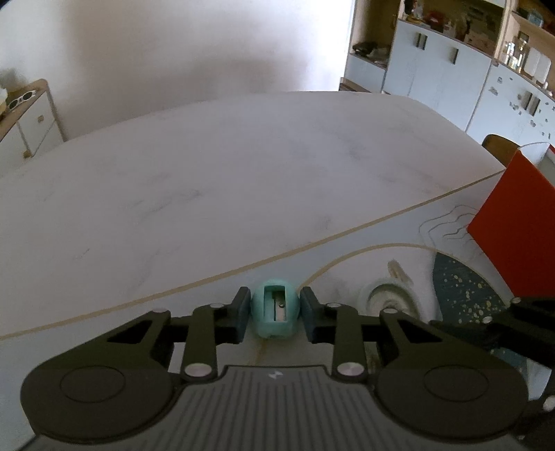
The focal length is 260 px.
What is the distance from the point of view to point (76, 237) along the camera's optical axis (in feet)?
0.63

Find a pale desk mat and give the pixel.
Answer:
[347,264]

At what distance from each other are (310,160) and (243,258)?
143 mm

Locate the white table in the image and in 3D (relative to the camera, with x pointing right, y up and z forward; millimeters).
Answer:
(208, 180), at (-65, 49, 246)

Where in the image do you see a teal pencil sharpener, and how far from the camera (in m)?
(276,312), 0.136 m

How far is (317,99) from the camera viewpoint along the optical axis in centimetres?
39.3

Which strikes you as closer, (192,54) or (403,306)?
(403,306)

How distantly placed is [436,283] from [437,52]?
2235 millimetres

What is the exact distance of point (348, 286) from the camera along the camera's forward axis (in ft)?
0.60

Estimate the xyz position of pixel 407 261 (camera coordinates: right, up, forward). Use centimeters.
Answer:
(11.3, -2.6, 20.1)

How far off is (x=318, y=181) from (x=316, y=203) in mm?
33

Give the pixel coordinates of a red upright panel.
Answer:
[517, 229]

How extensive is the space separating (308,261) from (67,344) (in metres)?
0.20

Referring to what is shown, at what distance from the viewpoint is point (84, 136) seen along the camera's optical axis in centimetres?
30.4

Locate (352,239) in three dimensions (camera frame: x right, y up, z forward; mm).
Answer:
(65, -7, 212)

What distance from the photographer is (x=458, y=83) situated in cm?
137.3

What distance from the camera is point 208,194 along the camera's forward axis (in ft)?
0.77

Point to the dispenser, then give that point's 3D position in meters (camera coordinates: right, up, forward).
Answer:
[385,295], at (0.083, -0.048, 0.179)

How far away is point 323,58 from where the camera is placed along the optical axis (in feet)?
3.19

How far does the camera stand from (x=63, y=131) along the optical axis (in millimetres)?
706

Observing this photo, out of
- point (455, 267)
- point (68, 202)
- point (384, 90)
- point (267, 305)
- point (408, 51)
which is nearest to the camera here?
point (267, 305)
